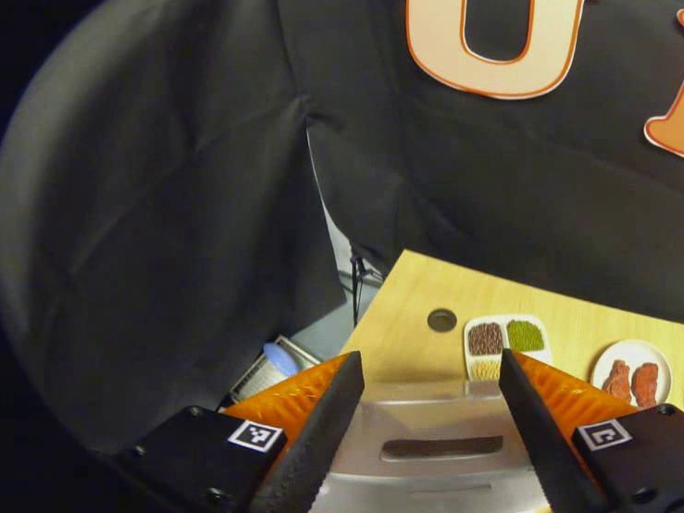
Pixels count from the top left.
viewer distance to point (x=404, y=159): 24.3 inches.
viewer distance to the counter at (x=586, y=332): 16.5 inches.
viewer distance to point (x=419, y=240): 31.6 inches.
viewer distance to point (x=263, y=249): 31.7 inches.
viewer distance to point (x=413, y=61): 16.5 inches.
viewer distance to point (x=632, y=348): 13.4 inches.
